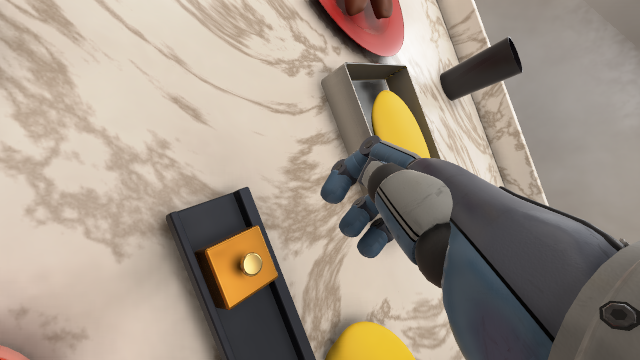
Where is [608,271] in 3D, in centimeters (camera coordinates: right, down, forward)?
(4.6, 1.5, 4.5)

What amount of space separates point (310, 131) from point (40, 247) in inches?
11.90

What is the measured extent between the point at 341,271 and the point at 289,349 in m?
0.12

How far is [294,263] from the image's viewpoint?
33.6 cm

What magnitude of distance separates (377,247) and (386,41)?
568mm

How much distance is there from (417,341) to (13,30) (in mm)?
597

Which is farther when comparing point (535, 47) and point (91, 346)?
point (535, 47)

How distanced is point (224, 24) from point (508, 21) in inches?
65.03

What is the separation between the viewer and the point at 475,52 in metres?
0.97

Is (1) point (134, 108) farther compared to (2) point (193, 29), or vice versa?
(2) point (193, 29)

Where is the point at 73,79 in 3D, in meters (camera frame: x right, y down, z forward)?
(-0.204, -0.083, 0.233)

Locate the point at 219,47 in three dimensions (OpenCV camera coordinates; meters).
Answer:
(-0.120, -0.159, 0.338)

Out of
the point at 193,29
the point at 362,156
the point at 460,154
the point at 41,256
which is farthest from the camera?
the point at 460,154

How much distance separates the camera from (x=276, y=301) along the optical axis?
0.29 m

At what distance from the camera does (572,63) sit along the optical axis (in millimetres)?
1328

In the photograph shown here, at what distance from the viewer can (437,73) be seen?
83.0 cm

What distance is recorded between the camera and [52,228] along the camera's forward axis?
204 millimetres

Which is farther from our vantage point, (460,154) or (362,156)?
(460,154)

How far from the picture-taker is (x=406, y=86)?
1.861ft

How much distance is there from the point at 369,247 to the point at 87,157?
0.763 ft

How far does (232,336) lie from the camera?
0.838 ft

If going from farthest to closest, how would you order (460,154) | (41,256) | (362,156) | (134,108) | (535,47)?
(535,47)
(460,154)
(134,108)
(41,256)
(362,156)

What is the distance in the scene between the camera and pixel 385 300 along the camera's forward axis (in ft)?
1.41
